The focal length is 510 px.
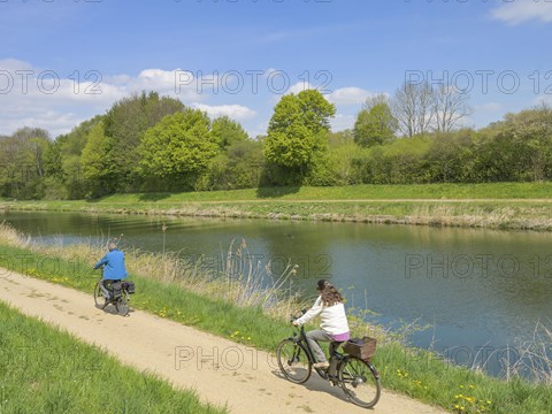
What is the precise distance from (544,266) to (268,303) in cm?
1289

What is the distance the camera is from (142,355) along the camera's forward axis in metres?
8.80

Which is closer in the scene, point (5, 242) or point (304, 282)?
point (304, 282)

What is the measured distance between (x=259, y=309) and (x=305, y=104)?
4703 cm

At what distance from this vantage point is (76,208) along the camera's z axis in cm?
6832

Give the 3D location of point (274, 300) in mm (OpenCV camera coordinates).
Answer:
(-48, 2822, 15231)

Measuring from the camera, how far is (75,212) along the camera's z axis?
2613 inches

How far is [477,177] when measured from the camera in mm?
43664

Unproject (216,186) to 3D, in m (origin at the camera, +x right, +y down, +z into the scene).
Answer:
(-7.47, -2.55, 64.03)

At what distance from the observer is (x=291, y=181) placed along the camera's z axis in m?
57.7

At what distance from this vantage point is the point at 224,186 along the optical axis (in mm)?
63439

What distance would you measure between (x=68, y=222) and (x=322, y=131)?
28532mm

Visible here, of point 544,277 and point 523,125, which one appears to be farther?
point 523,125

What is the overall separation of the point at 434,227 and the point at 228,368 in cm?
2912

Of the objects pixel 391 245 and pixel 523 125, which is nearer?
pixel 391 245

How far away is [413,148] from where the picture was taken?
48942mm

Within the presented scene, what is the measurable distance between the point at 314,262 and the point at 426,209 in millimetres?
17331

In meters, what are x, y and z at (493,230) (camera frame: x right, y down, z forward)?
(13.92, 1.50, 31.97)

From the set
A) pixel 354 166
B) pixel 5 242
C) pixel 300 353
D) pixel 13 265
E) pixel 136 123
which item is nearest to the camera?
pixel 300 353

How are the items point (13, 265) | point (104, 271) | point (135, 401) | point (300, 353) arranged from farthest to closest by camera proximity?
1. point (13, 265)
2. point (104, 271)
3. point (300, 353)
4. point (135, 401)

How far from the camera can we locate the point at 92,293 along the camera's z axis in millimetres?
14347

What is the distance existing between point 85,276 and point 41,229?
30.8m

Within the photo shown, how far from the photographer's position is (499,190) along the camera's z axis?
40.6m
